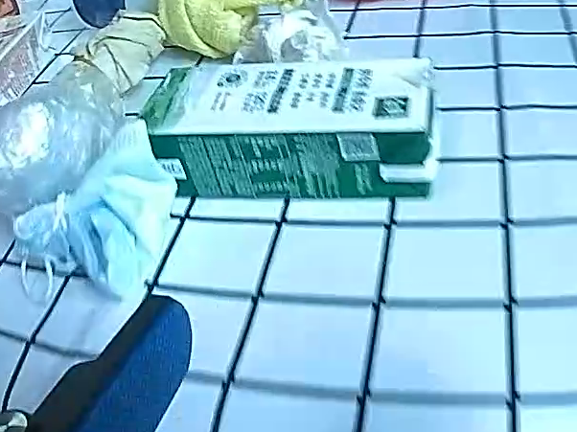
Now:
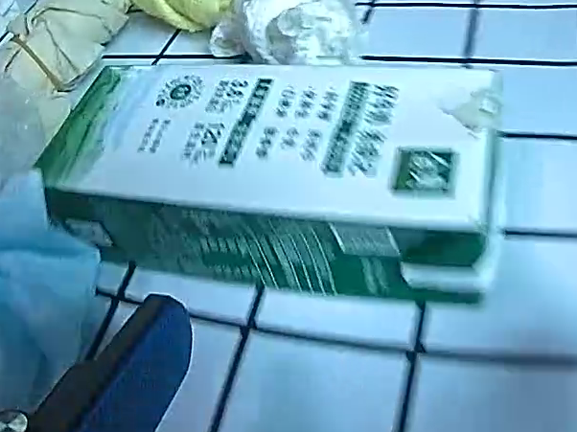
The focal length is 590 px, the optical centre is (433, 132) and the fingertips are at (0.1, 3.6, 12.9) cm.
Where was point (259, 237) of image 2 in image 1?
[292, 154]
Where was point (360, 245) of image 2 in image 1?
[355, 153]
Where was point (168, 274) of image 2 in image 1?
[223, 200]
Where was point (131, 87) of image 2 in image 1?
[196, 78]
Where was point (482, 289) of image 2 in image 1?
[429, 180]
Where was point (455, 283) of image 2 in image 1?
[413, 175]
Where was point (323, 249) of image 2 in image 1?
[332, 159]
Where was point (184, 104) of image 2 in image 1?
[237, 85]
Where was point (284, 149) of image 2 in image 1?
[307, 102]
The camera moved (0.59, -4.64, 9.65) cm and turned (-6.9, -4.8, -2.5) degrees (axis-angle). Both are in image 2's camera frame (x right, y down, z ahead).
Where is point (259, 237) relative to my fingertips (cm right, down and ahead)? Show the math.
In image 1: (292, 154)
Lens distortion: small
Without the rotation = (292, 154) rotated by (6.9, 4.8, 2.5) degrees = (344, 78)
Parallax in y = 78 − 237 = -159 px
Pixels from centre = 78 − 132 = -54 px
Depth = (focal length × move down − pixels from centre × move ahead) ÷ parallax = (590 × (-4.64) − (-54) × 9.65) ÷ (-159) = (-2737.6 − (-521.1)) ÷ (-159) = -2216.5 ÷ (-159) = 13.9 cm
Right of the camera ≈ -4.3 cm
Down from the camera ≈ 2.6 cm
From the fingertips = (right, down, depth) − fingertips = (-4.3, 2.6, 13.9) − (0.1, 3.6, 12.9) = (-4.4, -1.0, 1.0) cm
If I closed now, would that point be between the fingertips? maybe
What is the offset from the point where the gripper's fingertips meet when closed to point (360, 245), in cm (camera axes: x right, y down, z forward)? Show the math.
In image 1: (355, 153)
Lens distortion: small
Without the rotation = (355, 153) rotated by (6.9, 4.8, 2.5) degrees = (405, 80)
Parallax in y = 80 − 245 = -165 px
Pixels from centre = 80 − 132 = -52 px
Depth = (focal length × move down − pixels from centre × move ahead) ÷ parallax = (590 × (-4.64) − (-52) × 9.65) ÷ (-165) = (-2737.6 − (-501.8)) ÷ (-165) = -2235.8 ÷ (-165) = 13.6 cm
Right of the camera = (x − centre x) × depth ÷ focal length = (360 − 433) × 13.6 ÷ 590 = -1.7 cm
Down from the camera = (y − centre y) × depth ÷ focal length = (245 − 132) × 13.6 ÷ 590 = 2.6 cm
From the fingertips = (right, down, depth) − fingertips = (-1.7, 2.6, 13.6) − (0.1, 3.6, 12.9) = (-1.8, -1.0, 0.7) cm
If I closed now, would that point be between the fingertips? maybe
